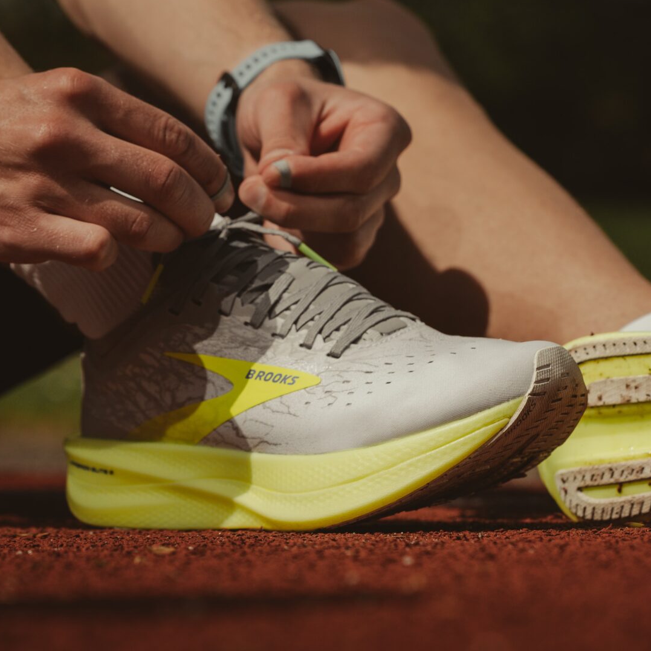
Tell me the distance from the viewpoint to the shoe upper at (282,358). In centimeters, please.
Answer: about 77.6 cm
Tell me the distance from the viewpoint to the watch at (243,81). In centimeters, please.
Answer: about 84.7 cm
Tell me the distance from the viewpoint to the white sock at (92,290). In centimeters, please.
Answer: about 78.9 cm
Estimate the shoe upper at (282,358)'s real width, not how big it looks in the image. In centimeters, please.
Answer: about 10.1 cm
Measure the shoe upper at (282,358) to the watch at (243,81), straight line. In centimeters, please.
Answer: about 15.0 cm
